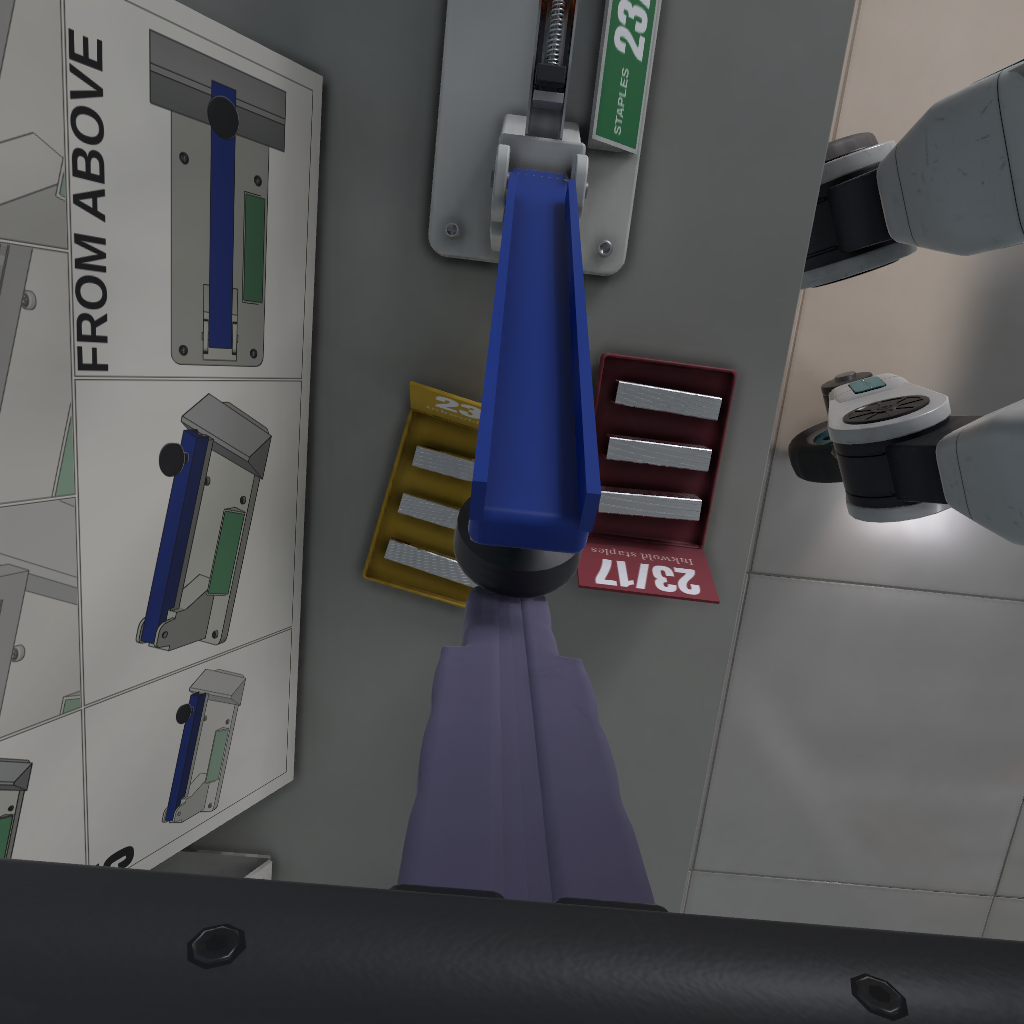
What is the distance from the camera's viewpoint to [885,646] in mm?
1325

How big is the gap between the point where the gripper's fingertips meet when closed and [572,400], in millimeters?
65

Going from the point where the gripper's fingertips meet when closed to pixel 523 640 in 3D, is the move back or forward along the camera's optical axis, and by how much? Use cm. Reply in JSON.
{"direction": "back", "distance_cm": 3.9}

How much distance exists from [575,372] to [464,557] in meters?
0.058

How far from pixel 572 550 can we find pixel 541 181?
0.219 m

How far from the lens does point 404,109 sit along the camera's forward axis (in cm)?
40.2

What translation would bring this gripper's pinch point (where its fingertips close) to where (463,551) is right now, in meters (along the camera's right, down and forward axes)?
(-0.010, -0.022, -0.013)

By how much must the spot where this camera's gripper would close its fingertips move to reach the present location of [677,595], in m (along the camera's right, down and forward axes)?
(0.095, 0.015, 0.207)

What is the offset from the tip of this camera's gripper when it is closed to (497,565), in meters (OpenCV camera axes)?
(-0.001, -0.019, -0.020)

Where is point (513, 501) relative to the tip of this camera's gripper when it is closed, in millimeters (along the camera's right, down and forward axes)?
(3, -34, -42)

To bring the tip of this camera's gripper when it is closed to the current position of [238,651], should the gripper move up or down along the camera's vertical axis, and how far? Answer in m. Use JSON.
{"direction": "down", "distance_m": 0.047}

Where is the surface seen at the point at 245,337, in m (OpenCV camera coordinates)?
(-0.138, -0.090, 0.382)

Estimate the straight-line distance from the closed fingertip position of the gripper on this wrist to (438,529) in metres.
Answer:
0.252

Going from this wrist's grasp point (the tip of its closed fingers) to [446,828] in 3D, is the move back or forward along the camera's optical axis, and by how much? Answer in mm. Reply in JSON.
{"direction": "back", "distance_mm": 107}

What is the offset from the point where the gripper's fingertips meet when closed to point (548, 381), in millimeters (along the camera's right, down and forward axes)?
(12, -68, -4)

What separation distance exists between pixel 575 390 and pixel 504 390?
19 millimetres

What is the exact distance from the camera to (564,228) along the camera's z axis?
285mm

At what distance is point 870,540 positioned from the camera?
1279mm

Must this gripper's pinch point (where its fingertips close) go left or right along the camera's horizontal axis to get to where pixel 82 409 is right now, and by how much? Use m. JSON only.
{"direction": "left", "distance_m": 0.180}

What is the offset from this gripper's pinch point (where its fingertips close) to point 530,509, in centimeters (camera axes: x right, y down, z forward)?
(0.6, -3.3, -4.4)
